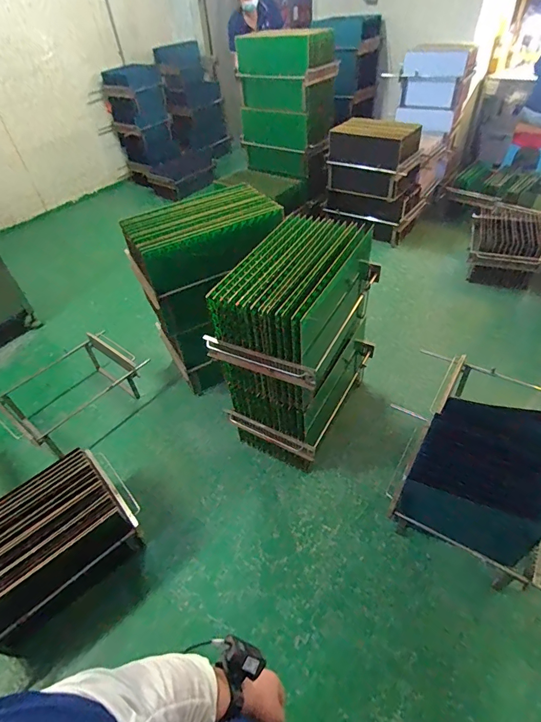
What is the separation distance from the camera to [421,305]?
2.432 m

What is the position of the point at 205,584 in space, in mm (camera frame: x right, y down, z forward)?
(-231, 795, 1391)

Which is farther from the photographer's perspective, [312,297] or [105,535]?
[105,535]

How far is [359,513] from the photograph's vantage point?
1.510 metres

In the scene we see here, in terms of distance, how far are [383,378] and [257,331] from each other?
98.9 cm

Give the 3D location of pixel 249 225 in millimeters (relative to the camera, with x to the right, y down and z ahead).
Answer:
(-85, -553, 1592)

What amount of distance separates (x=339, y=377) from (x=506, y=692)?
112.5 cm

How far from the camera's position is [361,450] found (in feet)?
5.603

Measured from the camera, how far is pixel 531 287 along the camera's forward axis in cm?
241.1

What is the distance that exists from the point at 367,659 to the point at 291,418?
2.520 ft

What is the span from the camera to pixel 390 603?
1.288 meters

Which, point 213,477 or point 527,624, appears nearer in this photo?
point 527,624

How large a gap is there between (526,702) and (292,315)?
1278 mm

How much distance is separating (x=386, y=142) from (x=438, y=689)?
2740mm

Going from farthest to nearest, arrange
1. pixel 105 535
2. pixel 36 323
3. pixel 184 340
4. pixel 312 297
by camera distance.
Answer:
pixel 36 323, pixel 184 340, pixel 105 535, pixel 312 297

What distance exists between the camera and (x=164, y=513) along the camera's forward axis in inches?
61.69

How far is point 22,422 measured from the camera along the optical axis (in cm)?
195.8

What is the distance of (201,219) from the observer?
1.582 metres

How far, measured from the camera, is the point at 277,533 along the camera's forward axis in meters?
1.490

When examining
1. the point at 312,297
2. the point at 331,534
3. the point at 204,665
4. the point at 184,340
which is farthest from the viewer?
the point at 184,340

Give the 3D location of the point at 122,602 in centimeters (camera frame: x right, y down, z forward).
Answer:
(-52.0, 84.8, 136.9)

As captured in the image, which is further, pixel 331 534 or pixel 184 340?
pixel 184 340

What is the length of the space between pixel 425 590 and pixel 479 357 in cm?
130.8
